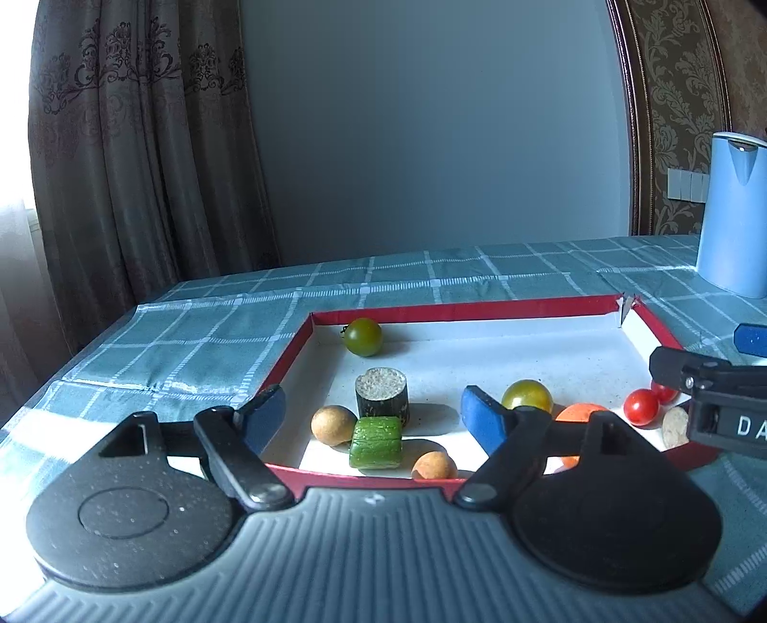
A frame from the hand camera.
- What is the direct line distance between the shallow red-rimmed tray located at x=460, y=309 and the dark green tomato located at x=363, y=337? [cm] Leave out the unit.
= 9.4
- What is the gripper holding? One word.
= Nothing
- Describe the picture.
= A robot gripper faces a shallow white box with a red rim, holding tomatoes, cut cucumber-like pieces and small round brown items, on a teal checked cloth near a curtain and a light blue kettle.
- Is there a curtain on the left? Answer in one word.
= Yes
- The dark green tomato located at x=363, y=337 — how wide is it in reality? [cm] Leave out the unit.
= 3.5
